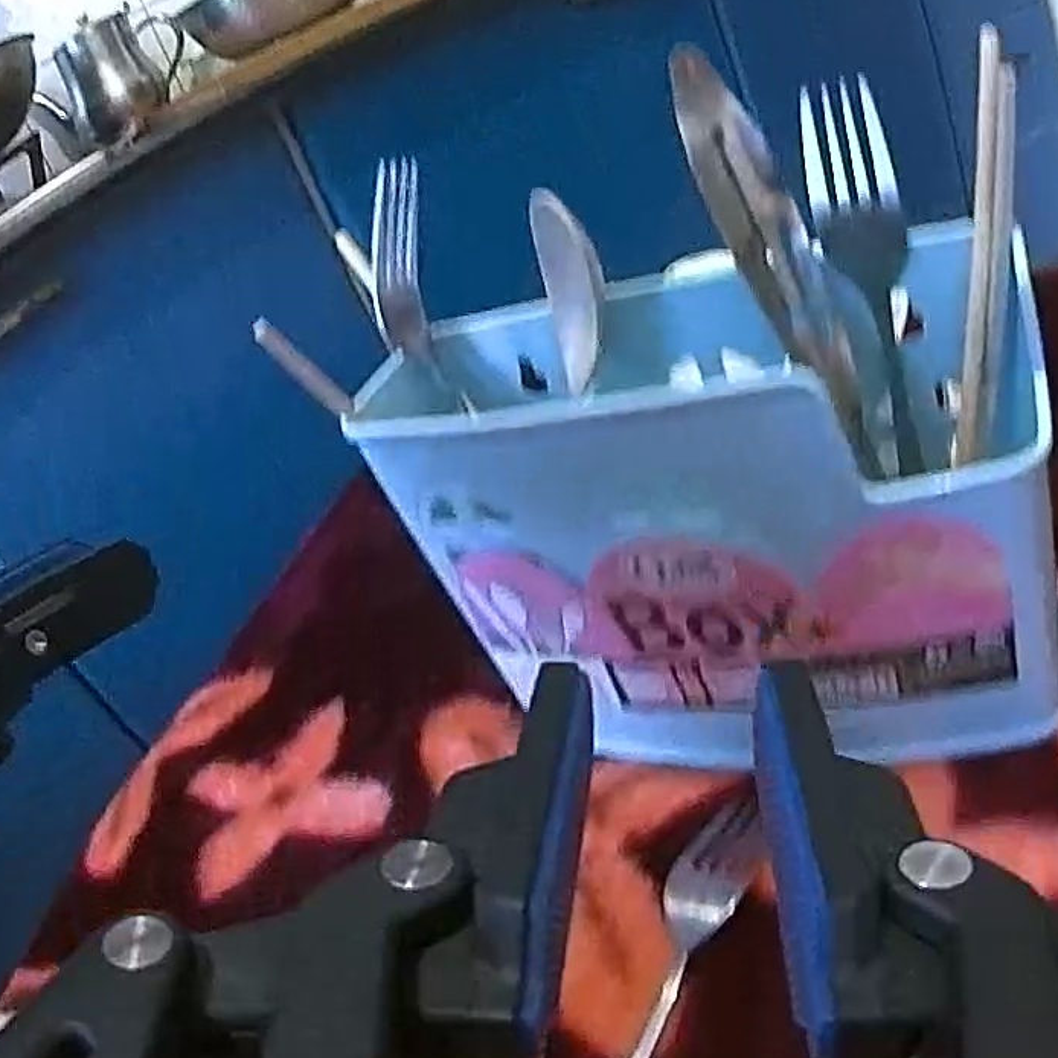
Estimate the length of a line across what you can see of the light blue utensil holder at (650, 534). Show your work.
True span ≈ 15.6 cm
Edges: (691, 263), (719, 769)
Span in pixels = √((719 - 691)² + (769 - 263)²) = 507 px
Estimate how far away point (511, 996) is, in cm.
6.7
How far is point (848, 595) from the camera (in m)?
0.233
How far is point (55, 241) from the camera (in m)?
0.556
